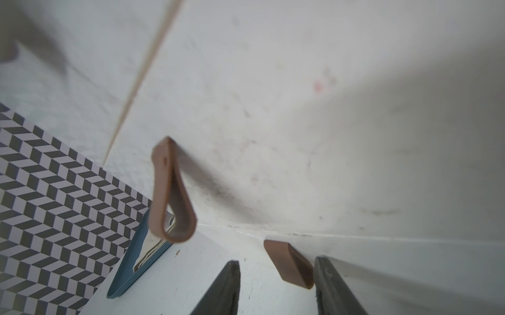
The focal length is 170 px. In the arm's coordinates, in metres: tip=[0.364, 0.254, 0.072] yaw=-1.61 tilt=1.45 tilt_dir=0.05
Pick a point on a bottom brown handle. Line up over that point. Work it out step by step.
Bottom brown handle: at (289, 264)
Going straight down, the gripper lands at: (266, 264)
Gap right in the picture ≈ 0.007 m
Gap up in the picture ≈ 0.003 m
Picture right, in the arm's axes = (cos(yaw), sin(yaw)) = (cos(-1.61), sin(-1.61)) = (-0.039, -0.999)
Picture up, in the arm's axes = (-sin(yaw), cos(yaw)) = (0.999, -0.039)
Move = gap right × picture right + gap up × picture up = 0.007 × (-0.039, -0.999) + 0.003 × (0.999, -0.039) = (0.003, -0.007) m
Goal = tip + move = (0.364, 0.254) + (0.003, -0.007) = (0.367, 0.247) m
Distance to move = √(0.003² + (-0.007)²) = 0.008 m
Lined up before moving (within 0.02 m)? 0.008 < 0.02, so yes
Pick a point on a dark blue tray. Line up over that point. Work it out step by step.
Dark blue tray: at (128, 269)
Going straight down, the gripper lands at: (266, 264)
Gap right in the picture ≈ -0.399 m
Gap up in the picture ≈ 0.128 m, ignoring height (the point only appears below the landing spot because of the viewpoint)
Picture right, in the arm's axes = (cos(yaw), sin(yaw)) = (cos(-1.61), sin(-1.61)) = (-0.039, -0.999)
Picture up, in the arm's axes = (-sin(yaw), cos(yaw)) = (0.999, -0.039)
Move = gap right × picture right + gap up × picture up = -0.399 × (-0.039, -0.999) + 0.128 × (0.999, -0.039) = (0.143, 0.394) m
Goal = tip + move = (0.364, 0.254) + (0.143, 0.394) = (0.507, 0.648) m
Distance to move = √(0.143² + 0.394²) = 0.419 m
Lined up before moving (within 0.02 m)? 0.419 ≥ 0.02, so no
